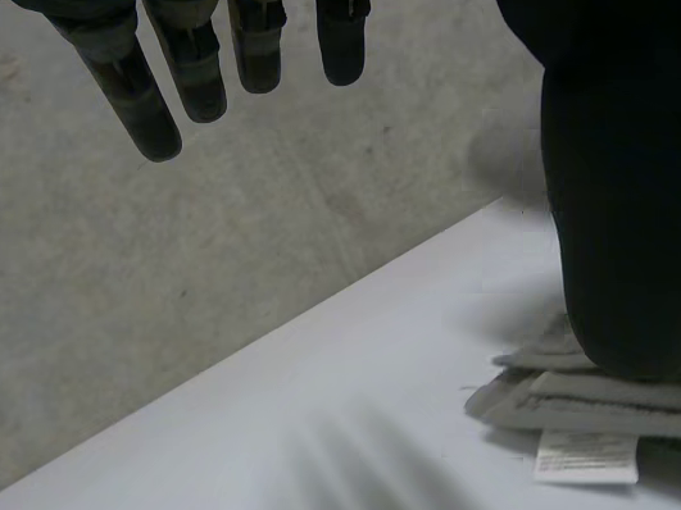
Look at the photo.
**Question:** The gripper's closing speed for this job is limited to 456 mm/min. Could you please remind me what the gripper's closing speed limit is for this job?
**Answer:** The gripper's closing speed limit is 456 mm/min.

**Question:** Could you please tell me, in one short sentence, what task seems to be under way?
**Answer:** The robot seems to be handling a piece of folded grey fabric on a white surface.

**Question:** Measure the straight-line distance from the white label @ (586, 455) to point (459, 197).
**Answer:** 57.9 centimetres.

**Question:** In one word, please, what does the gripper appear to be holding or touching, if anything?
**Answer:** Fabric

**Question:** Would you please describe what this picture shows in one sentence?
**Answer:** Dark robotic fingers and a large dark rounded part hang over a white surface with folded grey fabric bearing a white tag, beside a grey, concrete-like floor.

